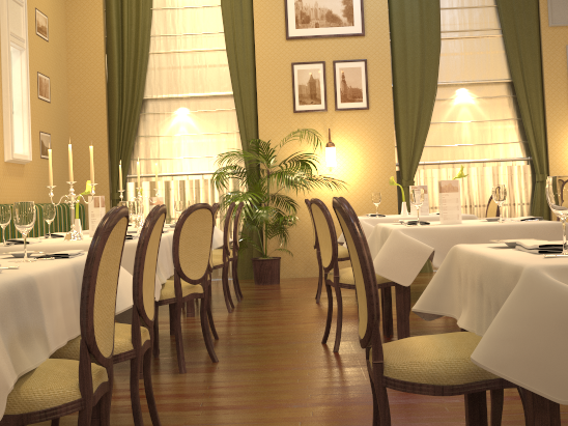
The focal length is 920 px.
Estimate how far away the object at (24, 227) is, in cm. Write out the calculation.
Edge pixels: (24, 201), (27, 262)
Actual size ≈ 23.0 cm
Size in pixels = √((27 - 24)² + (262 - 201)²) = 61 px
Depth = focal length × actual size / size in pixels = 920 × 23.0 / 61 = 346.9 cm
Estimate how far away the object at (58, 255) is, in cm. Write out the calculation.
Edge pixels: (31, 257), (84, 252)
Actual size ≈ 21.7 cm
Size in pixels = √((84 - 31)² + (257 - 252)²) = 53 px
Depth = focal length × actual size / size in pixels = 920 × 21.7 / 53 = 376.7 cm
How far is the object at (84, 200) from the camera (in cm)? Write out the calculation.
Edge pixels: (88, 180), (74, 239)
Actual size ≈ 39.2 cm
Size in pixels = √((88 - 74)² + (239 - 180)²) = 61 px
Depth = focal length × actual size / size in pixels = 920 × 39.2 / 61 = 591.2 cm
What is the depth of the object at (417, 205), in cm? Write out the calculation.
Edge pixels: (418, 185), (418, 223)
Actual size ≈ 23.5 cm
Size in pixels = 223 - 185 = 38 px
Depth = focal length × actual size / size in pixels = 920 × 23.5 / 38 = 568.9 cm
